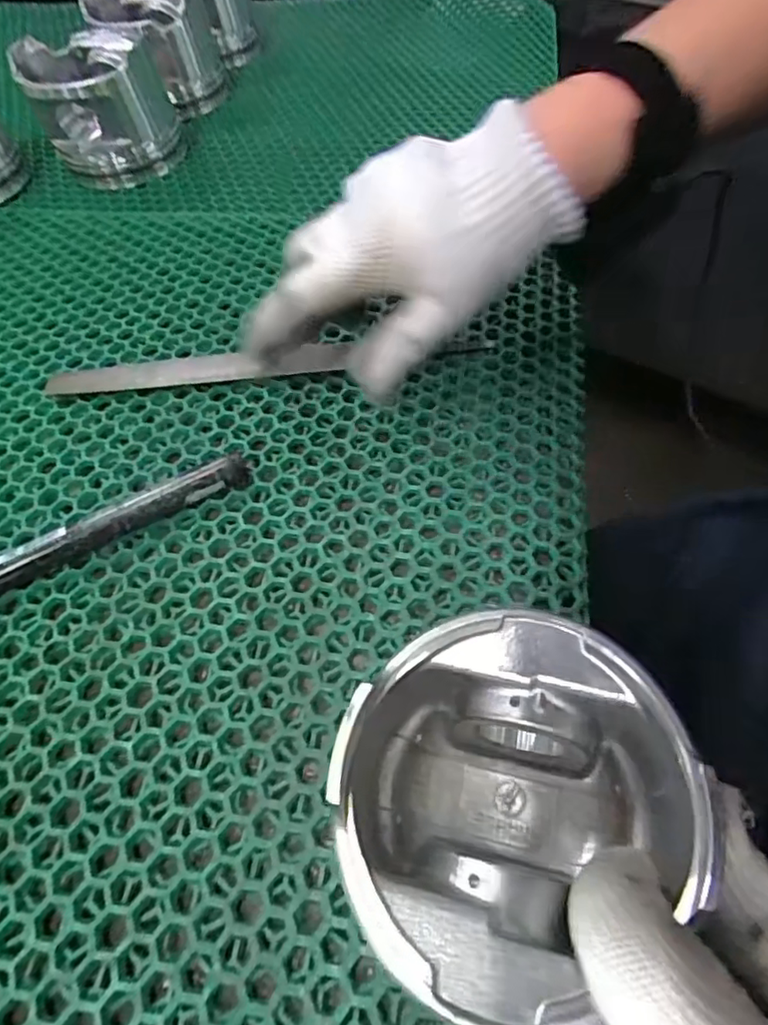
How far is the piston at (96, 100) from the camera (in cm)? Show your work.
Edges: (31, 36), (119, 190)
Actual size ≈ 13.6 cm
Apparent size = √((119 - 31)² + (190 - 36)²) = 177 px
Focal length ≈ 590 px
Distance from the camera = focal length × actual size / apparent size = 590 × 13.6 / 177 = 45.3 cm
